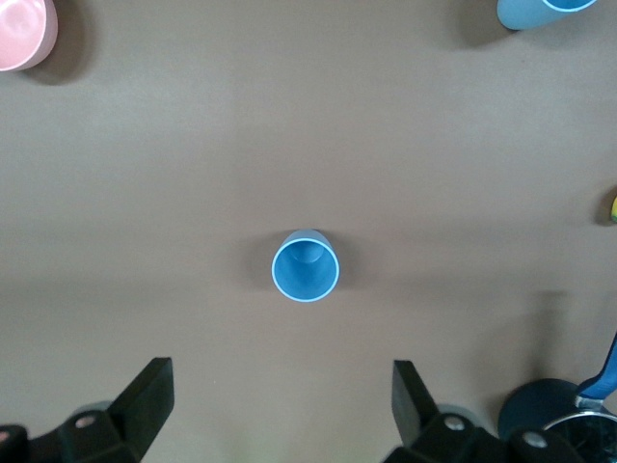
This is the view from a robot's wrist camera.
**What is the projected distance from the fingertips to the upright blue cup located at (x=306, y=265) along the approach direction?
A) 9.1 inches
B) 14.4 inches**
B

